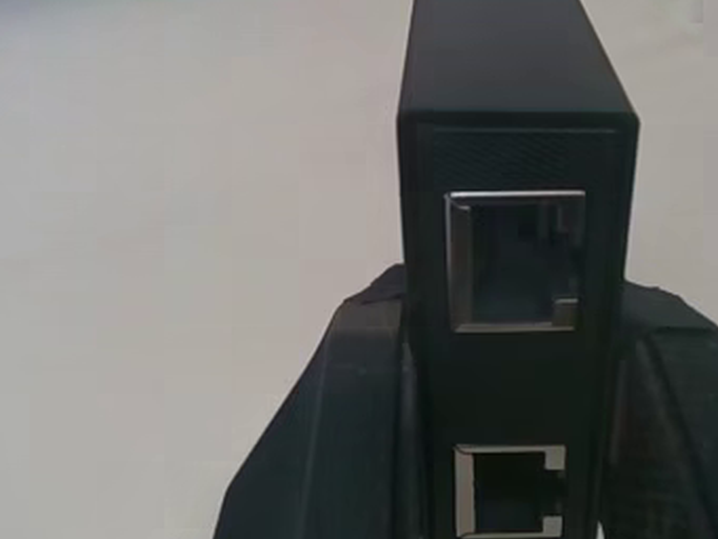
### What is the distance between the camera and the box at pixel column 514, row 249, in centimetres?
7.2 centimetres.

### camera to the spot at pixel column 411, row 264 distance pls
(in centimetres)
Looks like 7.4 centimetres.

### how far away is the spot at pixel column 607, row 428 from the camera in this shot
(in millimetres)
The spot at pixel column 607, row 428 sits about 79 millimetres away.

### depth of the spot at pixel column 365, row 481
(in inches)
Somewhere near 2.5 inches.

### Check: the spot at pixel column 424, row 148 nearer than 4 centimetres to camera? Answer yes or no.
No

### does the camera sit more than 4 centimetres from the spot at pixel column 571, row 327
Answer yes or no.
Yes

